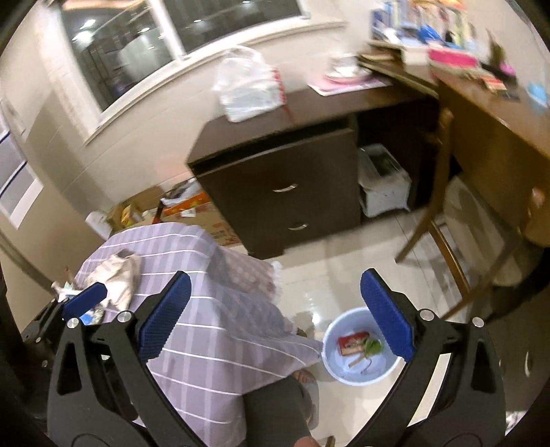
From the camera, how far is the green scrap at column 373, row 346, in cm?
61.5cm
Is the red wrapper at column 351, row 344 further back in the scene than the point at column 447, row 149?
yes
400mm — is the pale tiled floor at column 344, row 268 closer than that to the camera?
no
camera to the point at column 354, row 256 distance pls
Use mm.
947mm
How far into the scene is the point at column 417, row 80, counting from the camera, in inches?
17.0in
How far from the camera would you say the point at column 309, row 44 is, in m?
0.734m
